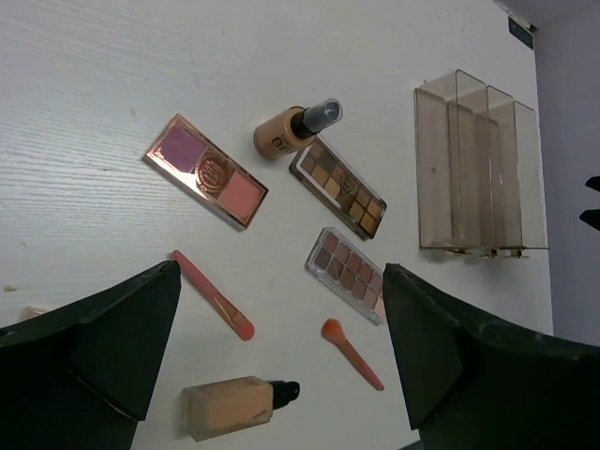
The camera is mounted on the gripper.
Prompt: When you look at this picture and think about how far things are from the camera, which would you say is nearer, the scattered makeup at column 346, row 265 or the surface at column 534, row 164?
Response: The closer one is the scattered makeup at column 346, row 265.

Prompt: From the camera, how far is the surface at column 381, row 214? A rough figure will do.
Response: 44 cm or so.

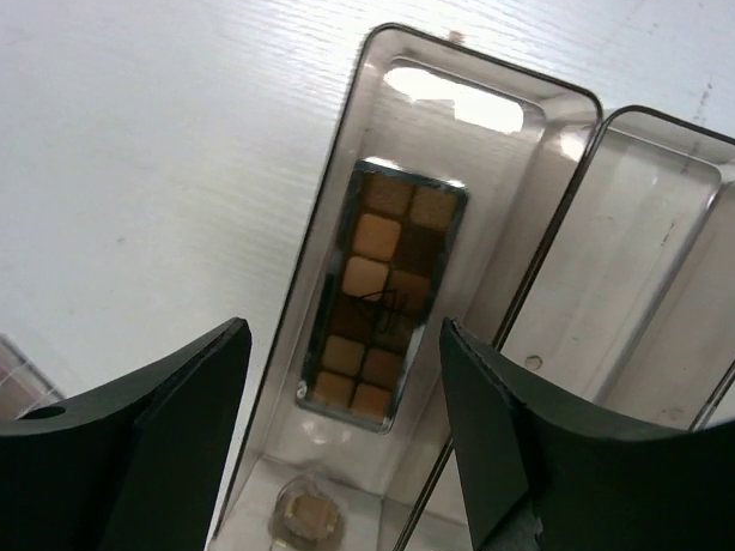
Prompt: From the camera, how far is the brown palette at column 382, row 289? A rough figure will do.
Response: 22 cm or so.

